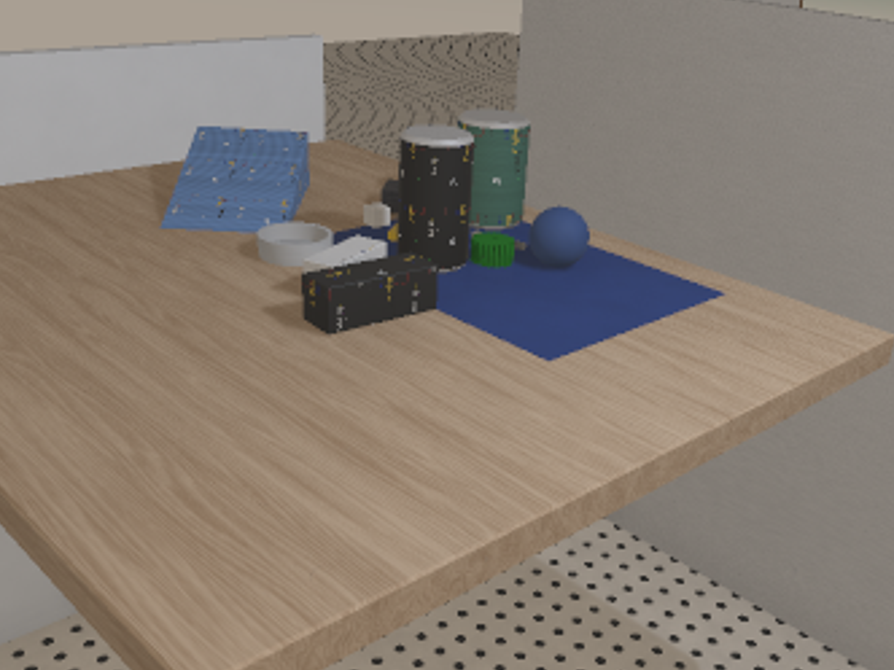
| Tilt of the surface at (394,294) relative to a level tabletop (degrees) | 90 |
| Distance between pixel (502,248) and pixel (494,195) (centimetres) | 11 |
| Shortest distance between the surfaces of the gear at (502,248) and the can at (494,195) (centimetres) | 7 |
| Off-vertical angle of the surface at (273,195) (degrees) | 71 |
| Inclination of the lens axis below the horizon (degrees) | 24 |
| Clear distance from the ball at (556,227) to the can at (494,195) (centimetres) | 8 |
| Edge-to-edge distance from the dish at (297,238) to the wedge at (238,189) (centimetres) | 3 |
